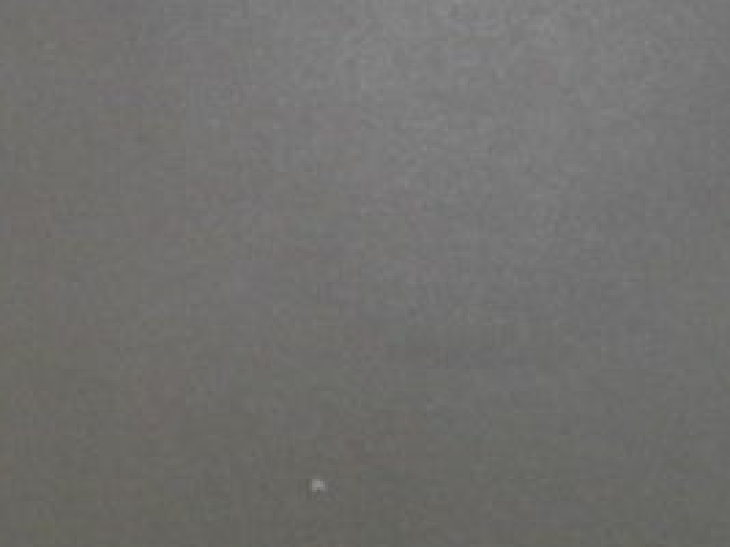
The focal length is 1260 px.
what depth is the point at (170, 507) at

17.1 cm.

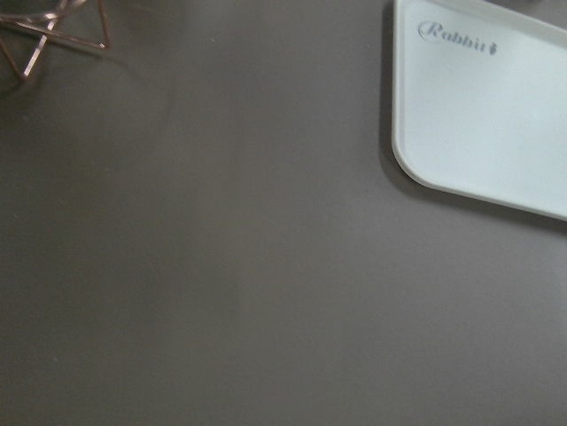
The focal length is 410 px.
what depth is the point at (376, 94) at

35.5 cm.

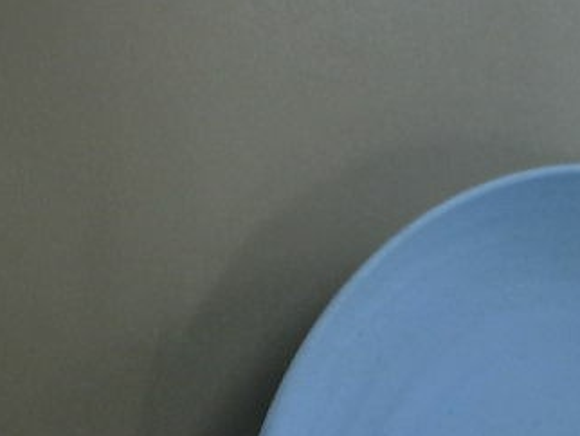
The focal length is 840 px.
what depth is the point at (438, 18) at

26.3 cm.

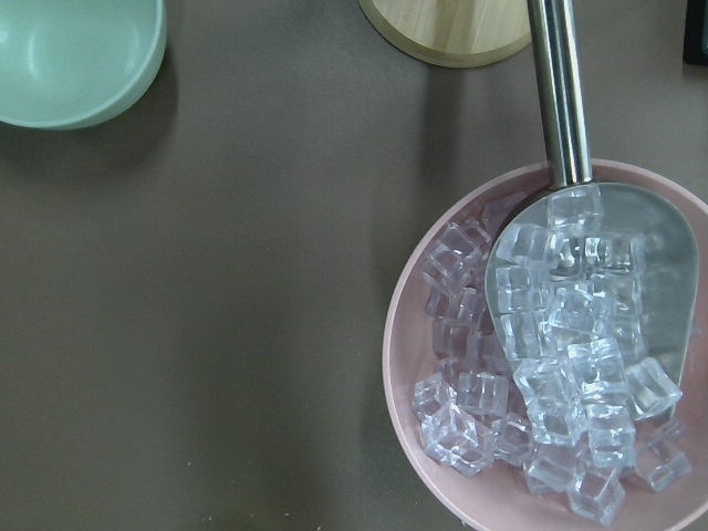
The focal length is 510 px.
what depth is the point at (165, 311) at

34.5 cm.

